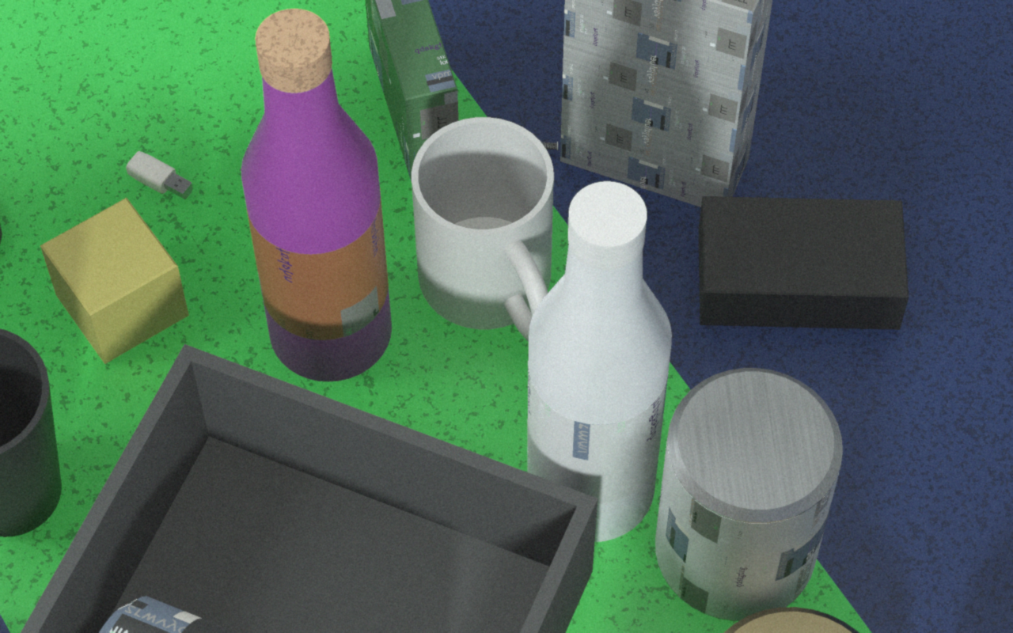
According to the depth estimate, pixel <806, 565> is 104.6 cm from the camera.
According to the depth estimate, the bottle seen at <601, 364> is 96.3 cm from the camera.
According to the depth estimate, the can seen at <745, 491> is 98.3 cm from the camera.
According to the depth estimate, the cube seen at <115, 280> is 111.1 cm from the camera.
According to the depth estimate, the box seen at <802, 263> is 113.4 cm from the camera.
